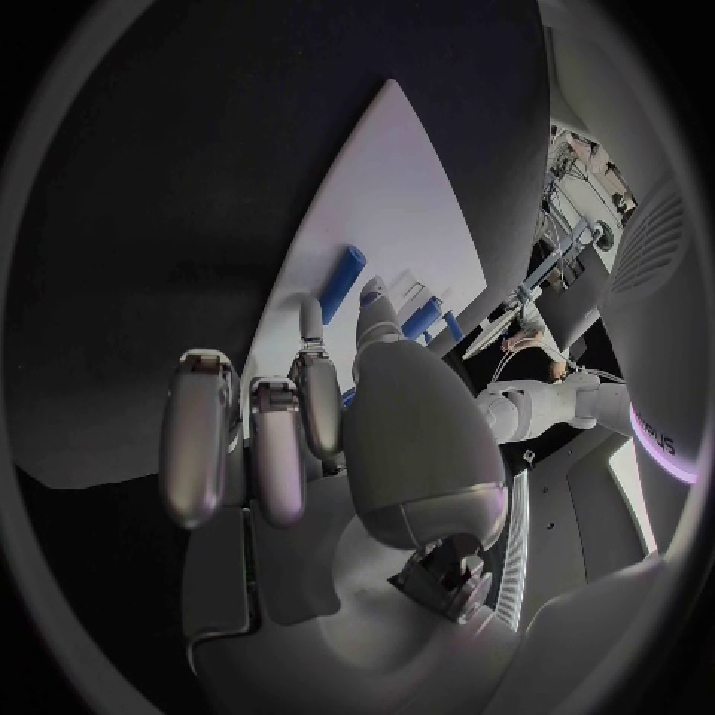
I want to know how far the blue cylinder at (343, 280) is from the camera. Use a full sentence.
The estimated depth of the blue cylinder at (343, 280) from the camera is 12.0 centimeters.
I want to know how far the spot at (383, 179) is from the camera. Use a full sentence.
The estimated depth of the spot at (383, 179) from the camera is 9.4 centimeters.
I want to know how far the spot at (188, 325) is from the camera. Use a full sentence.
The estimated depth of the spot at (188, 325) from the camera is 10.3 centimeters.
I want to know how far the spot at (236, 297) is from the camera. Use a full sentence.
The estimated depth of the spot at (236, 297) from the camera is 11.0 centimeters.
